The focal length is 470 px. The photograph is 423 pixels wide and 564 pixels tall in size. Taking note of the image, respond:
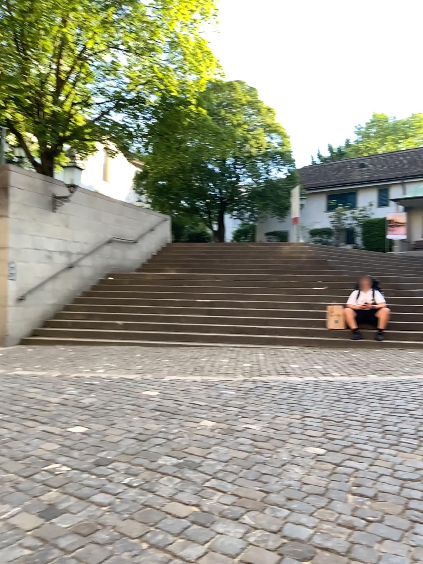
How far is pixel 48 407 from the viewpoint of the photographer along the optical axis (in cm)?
473

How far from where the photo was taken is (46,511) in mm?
2566

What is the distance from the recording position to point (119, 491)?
2.79 m

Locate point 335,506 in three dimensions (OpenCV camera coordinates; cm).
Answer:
(68, 126, 256)

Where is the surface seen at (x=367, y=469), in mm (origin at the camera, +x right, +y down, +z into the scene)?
(1019, 1253, 3035)

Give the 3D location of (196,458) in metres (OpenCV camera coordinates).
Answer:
(-0.10, 1.27, 3.27)

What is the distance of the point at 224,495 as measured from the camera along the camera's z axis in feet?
8.82

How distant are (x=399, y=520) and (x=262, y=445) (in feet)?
4.20

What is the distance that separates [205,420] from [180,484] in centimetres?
135

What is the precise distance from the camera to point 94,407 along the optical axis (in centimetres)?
468

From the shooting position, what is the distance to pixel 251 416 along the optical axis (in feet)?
14.2

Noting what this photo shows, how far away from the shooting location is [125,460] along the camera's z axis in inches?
128

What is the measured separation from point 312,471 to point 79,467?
5.09 ft

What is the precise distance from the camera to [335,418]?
4.22m

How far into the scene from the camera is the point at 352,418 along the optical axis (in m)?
4.20
